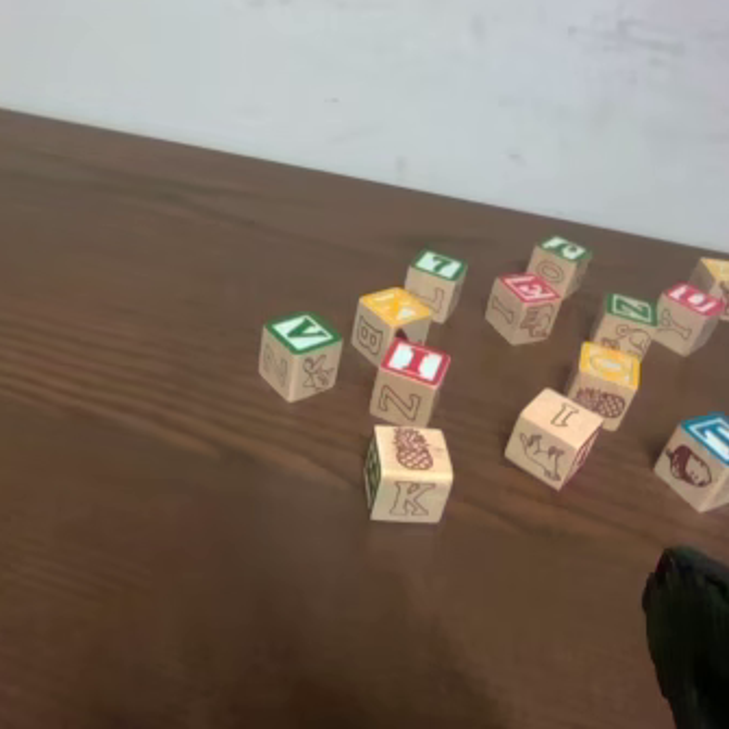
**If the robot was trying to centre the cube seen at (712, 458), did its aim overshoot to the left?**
Yes

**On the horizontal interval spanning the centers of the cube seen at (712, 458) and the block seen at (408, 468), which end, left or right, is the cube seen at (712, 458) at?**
Right

